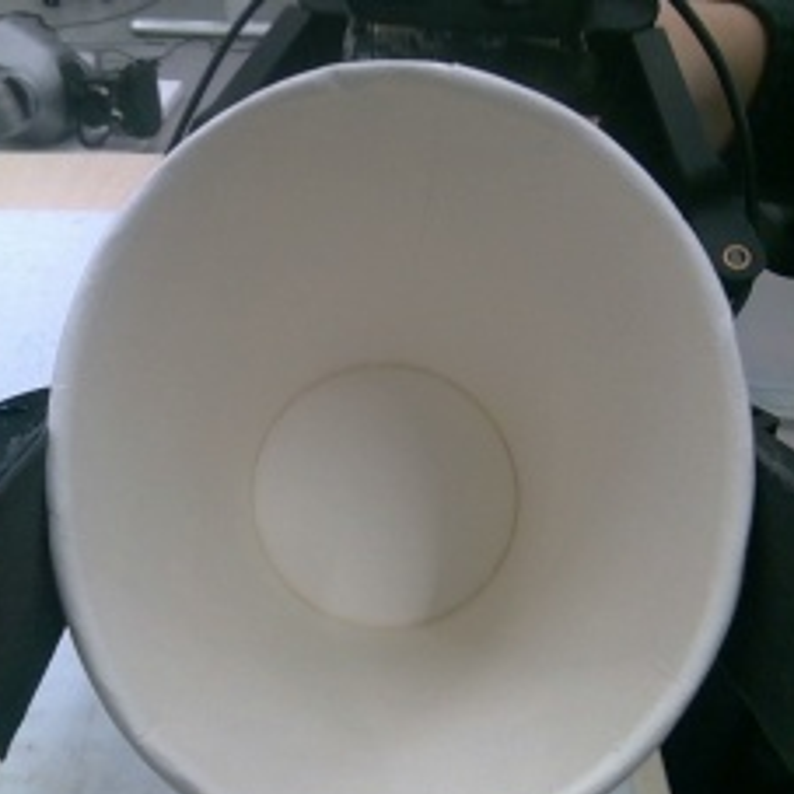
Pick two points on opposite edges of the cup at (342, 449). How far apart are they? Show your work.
Real size ~ 7.5 cm
Edge pixels: (54, 449), (750, 449)
Size in pixels = 750 - 54 = 696 px
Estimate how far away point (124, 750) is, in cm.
23.0
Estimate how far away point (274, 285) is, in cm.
10.0
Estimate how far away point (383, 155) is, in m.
0.09
